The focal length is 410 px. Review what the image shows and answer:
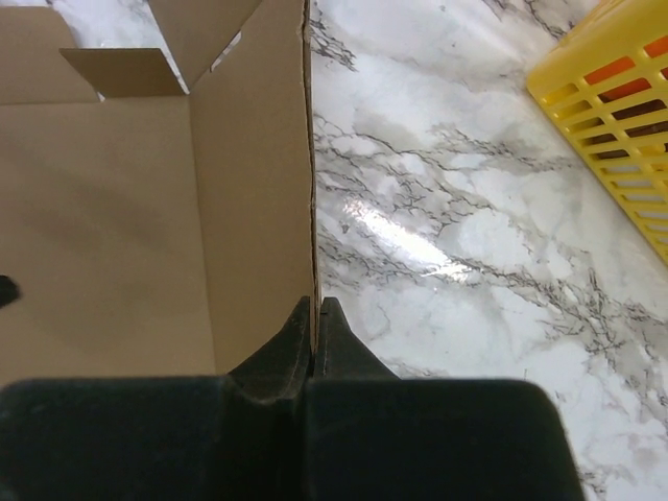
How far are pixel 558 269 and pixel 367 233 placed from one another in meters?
0.17

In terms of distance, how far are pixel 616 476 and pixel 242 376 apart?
1.465 feet

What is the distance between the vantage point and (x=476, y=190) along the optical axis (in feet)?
1.07

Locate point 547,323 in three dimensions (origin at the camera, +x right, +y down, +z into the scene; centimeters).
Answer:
(18.0, 6.0, 34.8)

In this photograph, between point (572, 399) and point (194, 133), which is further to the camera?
point (572, 399)

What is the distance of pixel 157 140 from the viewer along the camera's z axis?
28.9cm

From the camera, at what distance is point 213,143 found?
0.821 ft

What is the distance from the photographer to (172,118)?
0.946 feet

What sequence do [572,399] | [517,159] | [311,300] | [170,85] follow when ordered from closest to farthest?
[311,300] < [170,85] < [517,159] < [572,399]

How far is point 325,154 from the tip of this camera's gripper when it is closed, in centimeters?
18.4

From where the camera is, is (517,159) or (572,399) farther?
(572,399)

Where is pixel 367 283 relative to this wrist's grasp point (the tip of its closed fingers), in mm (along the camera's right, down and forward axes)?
(31, 5, 175)

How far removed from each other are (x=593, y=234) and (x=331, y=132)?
0.23 meters

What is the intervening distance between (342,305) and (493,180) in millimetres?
156

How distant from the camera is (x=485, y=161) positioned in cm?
32.3

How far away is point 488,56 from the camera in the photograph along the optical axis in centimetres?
31.3

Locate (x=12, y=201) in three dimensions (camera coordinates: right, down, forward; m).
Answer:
(-0.221, -0.035, 0.275)

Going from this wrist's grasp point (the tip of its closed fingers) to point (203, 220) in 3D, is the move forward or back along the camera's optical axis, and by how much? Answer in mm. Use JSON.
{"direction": "forward", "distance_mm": 147}

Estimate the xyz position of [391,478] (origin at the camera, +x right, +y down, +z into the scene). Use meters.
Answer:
(0.004, 0.016, 0.029)

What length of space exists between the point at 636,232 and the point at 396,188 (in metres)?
0.21

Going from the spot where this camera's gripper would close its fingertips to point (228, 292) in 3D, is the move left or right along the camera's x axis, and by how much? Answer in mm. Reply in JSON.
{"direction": "left", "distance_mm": 66}

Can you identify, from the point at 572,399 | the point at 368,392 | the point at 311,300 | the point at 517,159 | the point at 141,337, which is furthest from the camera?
the point at 572,399

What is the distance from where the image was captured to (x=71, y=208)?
11.17 inches

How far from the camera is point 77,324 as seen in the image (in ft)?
0.96

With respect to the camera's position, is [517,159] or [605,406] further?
[605,406]

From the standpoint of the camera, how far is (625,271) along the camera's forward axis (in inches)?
13.79

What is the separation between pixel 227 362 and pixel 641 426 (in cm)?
37.6
